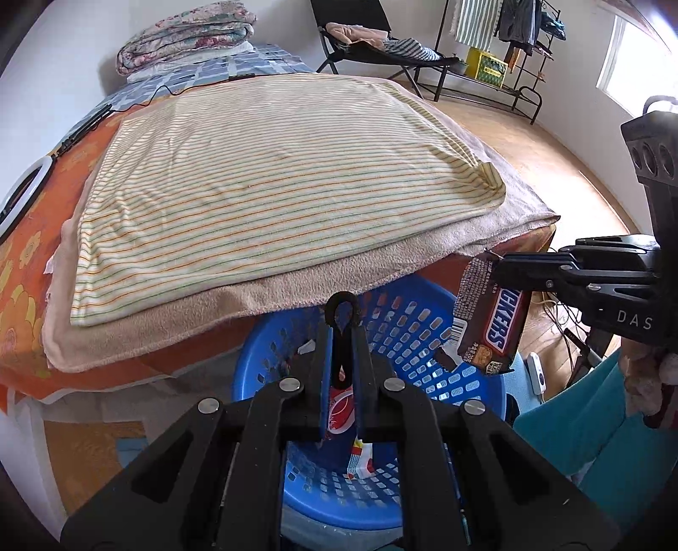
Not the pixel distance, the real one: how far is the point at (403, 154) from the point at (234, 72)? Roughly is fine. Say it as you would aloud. seventy-five centimetres
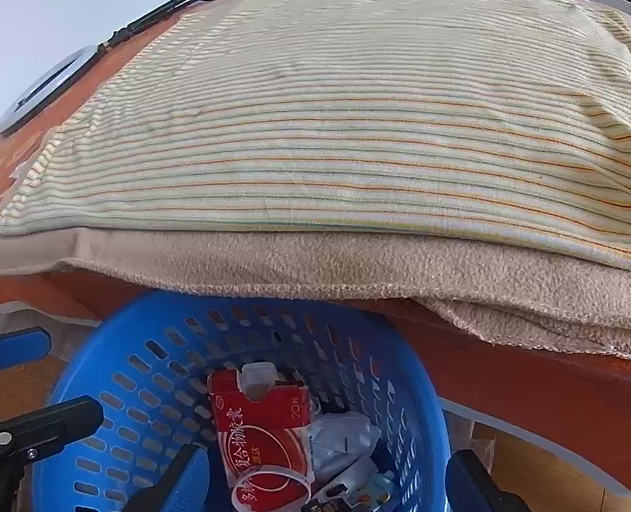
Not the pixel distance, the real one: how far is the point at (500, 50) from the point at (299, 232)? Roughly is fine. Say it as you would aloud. twenty-two centimetres
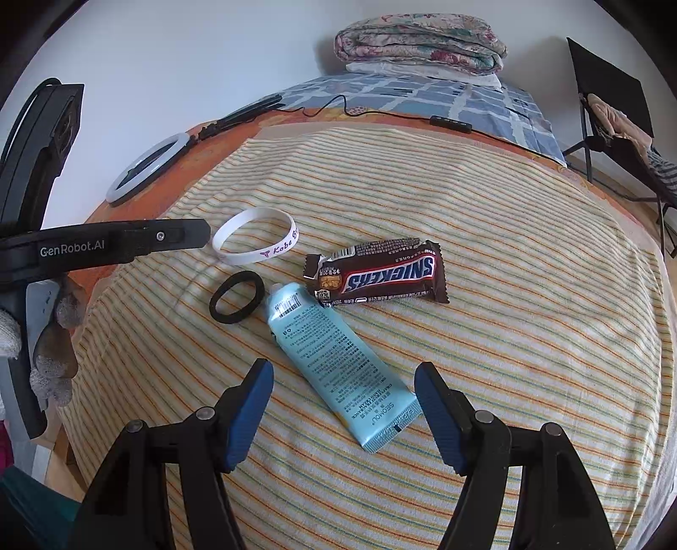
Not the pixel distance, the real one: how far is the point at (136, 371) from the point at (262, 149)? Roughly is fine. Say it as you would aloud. thirty centimetres
